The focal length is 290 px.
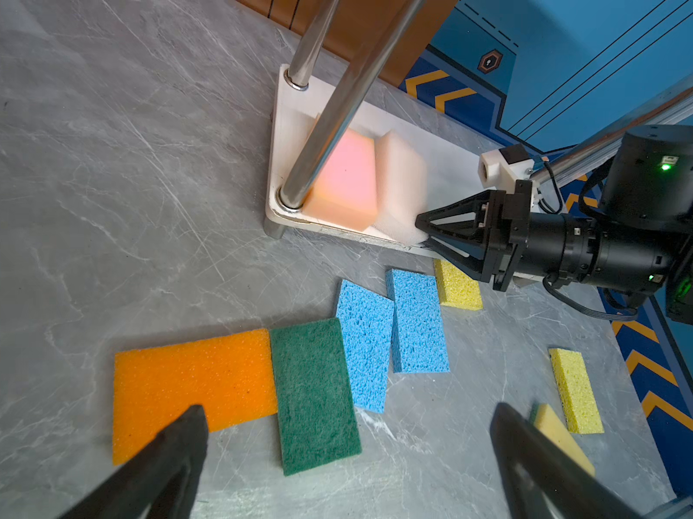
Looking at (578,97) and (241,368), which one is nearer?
(241,368)

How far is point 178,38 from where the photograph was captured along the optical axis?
0.368 meters

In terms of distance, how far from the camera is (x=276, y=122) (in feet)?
1.018

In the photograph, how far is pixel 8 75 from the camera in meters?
0.265

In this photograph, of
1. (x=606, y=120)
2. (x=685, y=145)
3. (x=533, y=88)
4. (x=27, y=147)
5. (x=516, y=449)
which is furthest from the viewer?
(x=606, y=120)

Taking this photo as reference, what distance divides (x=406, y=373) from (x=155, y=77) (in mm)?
439

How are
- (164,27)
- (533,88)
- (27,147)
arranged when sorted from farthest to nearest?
(533,88)
(164,27)
(27,147)

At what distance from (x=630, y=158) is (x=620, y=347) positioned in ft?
2.300

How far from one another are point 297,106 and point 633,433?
2.617 ft

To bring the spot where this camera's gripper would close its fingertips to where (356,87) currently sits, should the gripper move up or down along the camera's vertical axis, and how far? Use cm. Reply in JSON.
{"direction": "up", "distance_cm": 14.4}

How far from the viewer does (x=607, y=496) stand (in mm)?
59

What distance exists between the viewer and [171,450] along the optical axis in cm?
7.6

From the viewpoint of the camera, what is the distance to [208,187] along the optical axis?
12.56 inches

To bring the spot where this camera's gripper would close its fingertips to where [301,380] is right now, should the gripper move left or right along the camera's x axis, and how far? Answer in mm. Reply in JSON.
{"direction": "left", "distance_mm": 43}

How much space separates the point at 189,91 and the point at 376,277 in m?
0.312

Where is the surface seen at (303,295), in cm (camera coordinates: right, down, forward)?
(-4.8, 3.7, 32.8)

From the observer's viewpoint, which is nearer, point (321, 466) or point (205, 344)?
point (205, 344)

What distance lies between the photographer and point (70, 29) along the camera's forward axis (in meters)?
0.306

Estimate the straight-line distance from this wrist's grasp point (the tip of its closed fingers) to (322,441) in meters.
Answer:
0.195

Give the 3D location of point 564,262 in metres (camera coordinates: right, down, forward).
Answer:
(0.190, 0.002, 0.252)

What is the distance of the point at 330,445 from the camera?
260 mm

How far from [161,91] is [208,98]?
5.0 centimetres

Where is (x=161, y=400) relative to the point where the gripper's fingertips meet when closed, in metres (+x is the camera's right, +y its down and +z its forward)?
(-0.139, 0.049, 0.127)

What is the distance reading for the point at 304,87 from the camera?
13.75 inches

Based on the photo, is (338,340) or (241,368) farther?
(338,340)

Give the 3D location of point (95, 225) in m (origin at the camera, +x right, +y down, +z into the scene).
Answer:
(-0.220, -0.028, 0.258)

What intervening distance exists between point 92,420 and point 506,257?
0.350 meters
